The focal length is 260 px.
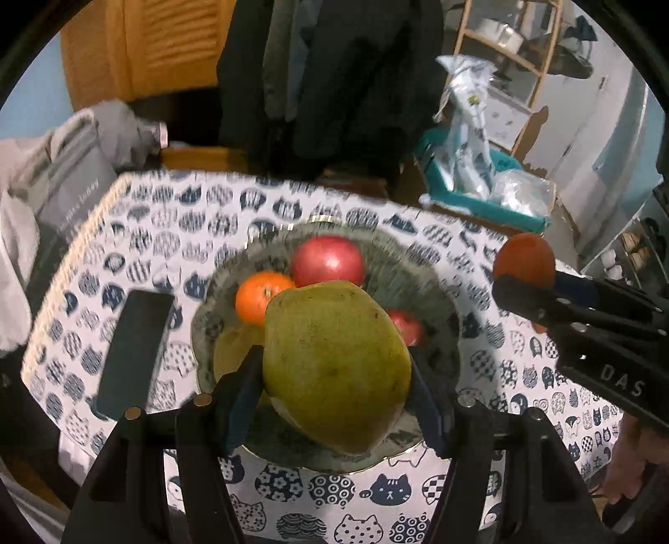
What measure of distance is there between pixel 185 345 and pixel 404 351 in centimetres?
23.4

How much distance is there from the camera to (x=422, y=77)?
0.374m

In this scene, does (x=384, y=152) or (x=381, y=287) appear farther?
(x=384, y=152)

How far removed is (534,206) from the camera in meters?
0.468

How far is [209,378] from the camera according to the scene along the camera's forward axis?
183 mm

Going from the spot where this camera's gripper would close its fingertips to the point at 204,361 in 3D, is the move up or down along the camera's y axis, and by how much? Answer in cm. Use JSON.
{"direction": "down", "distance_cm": 3.2}

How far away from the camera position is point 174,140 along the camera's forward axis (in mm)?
662

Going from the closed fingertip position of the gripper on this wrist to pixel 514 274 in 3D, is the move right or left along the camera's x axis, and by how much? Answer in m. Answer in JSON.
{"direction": "right", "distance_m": 0.101}

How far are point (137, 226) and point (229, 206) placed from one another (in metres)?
0.147

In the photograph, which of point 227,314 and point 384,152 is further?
point 384,152

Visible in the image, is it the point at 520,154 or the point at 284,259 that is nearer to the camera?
the point at 284,259

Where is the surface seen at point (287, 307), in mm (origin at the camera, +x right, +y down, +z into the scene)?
(-16, 9, 92)

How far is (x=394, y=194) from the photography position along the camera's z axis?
0.665m

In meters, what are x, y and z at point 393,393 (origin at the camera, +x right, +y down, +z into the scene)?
(0.022, 0.041, 0.087)

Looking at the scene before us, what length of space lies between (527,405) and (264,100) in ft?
2.248

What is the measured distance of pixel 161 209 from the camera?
30.3 centimetres

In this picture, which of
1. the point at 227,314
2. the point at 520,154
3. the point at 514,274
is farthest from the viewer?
the point at 520,154

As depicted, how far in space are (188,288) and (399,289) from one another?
0.796ft

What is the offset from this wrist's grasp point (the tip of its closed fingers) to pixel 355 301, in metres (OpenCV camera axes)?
(0.009, -0.028, -0.038)

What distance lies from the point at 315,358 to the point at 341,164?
0.812m

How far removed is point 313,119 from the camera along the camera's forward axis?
0.415 meters

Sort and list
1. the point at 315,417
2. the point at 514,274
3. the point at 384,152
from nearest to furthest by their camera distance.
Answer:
the point at 315,417 → the point at 514,274 → the point at 384,152

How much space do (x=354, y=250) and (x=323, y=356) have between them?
0.166 metres

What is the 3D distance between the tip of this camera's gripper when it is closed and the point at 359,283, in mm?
120

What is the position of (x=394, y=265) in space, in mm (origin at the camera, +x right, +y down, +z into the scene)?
(70, -20, 287)

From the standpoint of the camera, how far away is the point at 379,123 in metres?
0.494

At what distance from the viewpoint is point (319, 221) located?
30.0 centimetres
